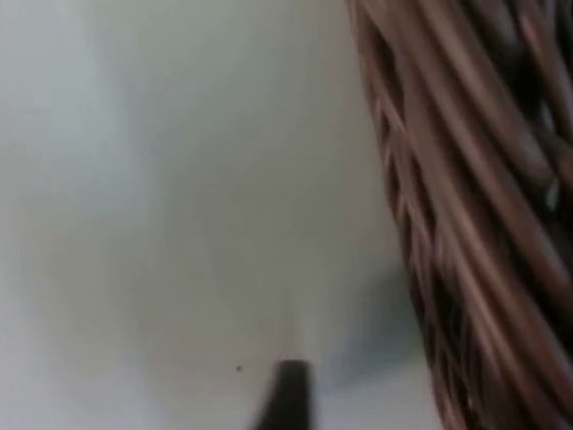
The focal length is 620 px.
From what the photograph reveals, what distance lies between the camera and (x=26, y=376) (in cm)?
11.4

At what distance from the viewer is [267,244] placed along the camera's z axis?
128mm

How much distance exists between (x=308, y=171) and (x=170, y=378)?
0.166 feet

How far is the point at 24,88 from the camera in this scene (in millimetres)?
111

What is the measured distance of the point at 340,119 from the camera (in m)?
0.132

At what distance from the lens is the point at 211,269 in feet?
0.409

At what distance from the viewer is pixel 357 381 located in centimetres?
13.7

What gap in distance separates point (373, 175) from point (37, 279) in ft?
0.233

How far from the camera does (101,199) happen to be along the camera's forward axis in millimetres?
117

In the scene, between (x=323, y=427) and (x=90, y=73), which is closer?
(x=90, y=73)

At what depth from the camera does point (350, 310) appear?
0.136 m

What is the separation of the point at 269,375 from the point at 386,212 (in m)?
0.044

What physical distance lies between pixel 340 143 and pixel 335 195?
0.011m

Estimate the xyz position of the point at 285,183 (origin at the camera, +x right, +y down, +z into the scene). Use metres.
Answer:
(0.000, -0.007, 0.129)

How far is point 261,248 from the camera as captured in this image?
5.03 inches

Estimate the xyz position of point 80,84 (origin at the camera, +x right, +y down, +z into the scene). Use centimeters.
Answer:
(-3.7, -2.4, 11.4)

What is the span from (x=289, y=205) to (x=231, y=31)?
0.119 feet

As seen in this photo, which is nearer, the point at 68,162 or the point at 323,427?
the point at 68,162

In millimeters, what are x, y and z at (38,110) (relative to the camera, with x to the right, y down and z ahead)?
(-44, -19, 112)

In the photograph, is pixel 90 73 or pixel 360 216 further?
pixel 360 216

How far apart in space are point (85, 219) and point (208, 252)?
24 mm
